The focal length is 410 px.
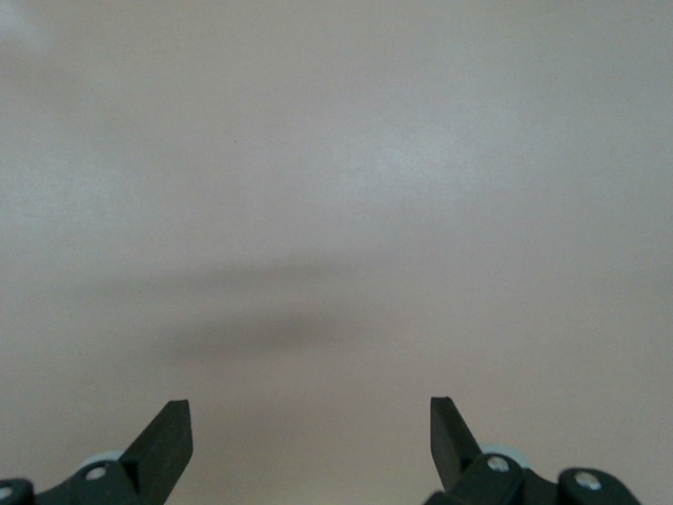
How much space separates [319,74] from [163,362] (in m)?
0.494

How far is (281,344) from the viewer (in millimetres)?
625

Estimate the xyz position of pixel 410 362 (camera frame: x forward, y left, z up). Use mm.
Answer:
(626, -110, -167)

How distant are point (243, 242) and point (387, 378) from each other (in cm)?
30.3

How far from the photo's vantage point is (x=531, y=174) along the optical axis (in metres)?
0.591

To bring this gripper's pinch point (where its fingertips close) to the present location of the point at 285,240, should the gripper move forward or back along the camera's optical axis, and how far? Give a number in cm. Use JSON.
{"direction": "forward", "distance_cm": 44.3}

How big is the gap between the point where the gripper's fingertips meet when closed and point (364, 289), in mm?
453

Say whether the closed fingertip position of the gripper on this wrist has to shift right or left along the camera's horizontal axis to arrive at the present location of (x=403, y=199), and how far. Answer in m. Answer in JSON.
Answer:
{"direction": "right", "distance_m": 0.105}

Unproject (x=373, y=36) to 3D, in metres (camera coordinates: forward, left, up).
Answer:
(0.571, -0.049, 0.307)

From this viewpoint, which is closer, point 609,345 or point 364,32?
point 364,32

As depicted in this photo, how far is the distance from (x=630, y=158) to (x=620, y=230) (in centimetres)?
10.6

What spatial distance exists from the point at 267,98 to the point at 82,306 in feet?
1.393

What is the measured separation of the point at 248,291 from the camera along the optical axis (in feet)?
2.022

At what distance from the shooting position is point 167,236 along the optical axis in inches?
23.93

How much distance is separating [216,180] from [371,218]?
0.235 m

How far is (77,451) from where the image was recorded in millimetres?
649

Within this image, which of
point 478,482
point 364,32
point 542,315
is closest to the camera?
point 478,482

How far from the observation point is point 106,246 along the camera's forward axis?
0.611 m

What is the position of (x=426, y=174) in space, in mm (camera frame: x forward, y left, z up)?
(593, -127, 117)

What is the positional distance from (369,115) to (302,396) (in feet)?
1.432

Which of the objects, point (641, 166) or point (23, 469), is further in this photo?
point (23, 469)

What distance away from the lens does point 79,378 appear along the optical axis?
0.636 metres

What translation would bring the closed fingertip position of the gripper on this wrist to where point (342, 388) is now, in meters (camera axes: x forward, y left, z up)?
(0.469, -0.016, -0.150)

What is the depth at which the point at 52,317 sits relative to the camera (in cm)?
62.4

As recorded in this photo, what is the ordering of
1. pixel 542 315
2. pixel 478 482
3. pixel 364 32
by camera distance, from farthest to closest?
pixel 542 315 → pixel 364 32 → pixel 478 482

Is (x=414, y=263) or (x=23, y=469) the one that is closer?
(x=414, y=263)

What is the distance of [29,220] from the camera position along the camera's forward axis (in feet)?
1.991
